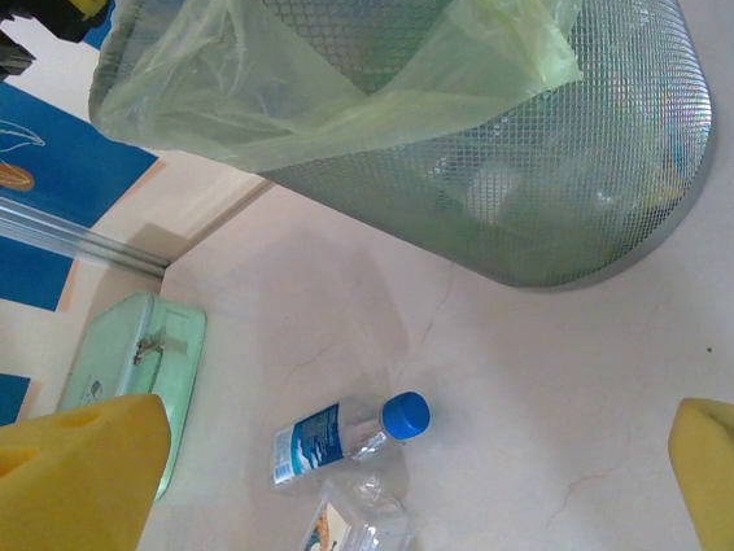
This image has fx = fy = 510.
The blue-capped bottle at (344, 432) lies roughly twelve inches from the fingertips.
